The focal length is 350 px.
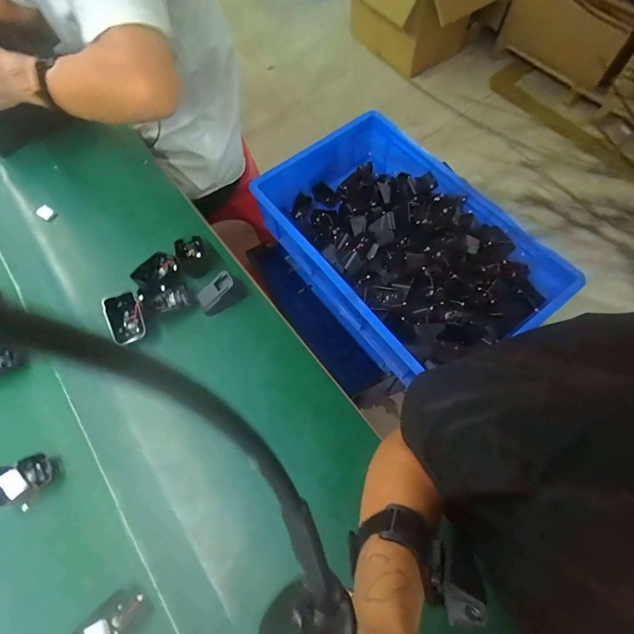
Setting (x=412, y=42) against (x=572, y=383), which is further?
(x=412, y=42)

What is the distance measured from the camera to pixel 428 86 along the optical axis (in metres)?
1.983

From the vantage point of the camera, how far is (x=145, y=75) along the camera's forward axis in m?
0.459

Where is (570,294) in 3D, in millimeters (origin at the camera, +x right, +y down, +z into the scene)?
(519, -46, 717)

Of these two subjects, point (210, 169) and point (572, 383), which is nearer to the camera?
point (572, 383)

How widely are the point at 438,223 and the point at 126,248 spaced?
0.647m

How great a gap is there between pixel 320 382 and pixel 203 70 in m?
0.606

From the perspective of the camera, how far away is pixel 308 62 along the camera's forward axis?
167.7 centimetres

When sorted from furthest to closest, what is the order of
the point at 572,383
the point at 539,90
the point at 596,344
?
the point at 539,90 > the point at 572,383 > the point at 596,344

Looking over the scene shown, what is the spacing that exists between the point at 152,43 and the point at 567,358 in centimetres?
57.6

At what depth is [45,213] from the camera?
1.999 ft

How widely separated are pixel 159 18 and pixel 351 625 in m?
0.705

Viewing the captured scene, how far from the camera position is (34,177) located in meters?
0.645

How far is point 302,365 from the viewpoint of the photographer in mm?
506

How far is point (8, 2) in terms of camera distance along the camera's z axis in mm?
713

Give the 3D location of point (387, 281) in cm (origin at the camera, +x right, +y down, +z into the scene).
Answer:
(14.1, -7.1, 70.2)

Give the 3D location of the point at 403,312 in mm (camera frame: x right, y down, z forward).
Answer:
(169, -9, 688)

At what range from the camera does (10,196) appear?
0.640m

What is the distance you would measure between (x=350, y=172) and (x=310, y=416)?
2.350 ft

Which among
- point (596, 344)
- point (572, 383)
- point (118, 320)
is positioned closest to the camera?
point (596, 344)

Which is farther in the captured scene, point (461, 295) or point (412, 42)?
point (412, 42)

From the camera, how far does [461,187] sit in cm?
81.3

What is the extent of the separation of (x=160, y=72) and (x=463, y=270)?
602mm
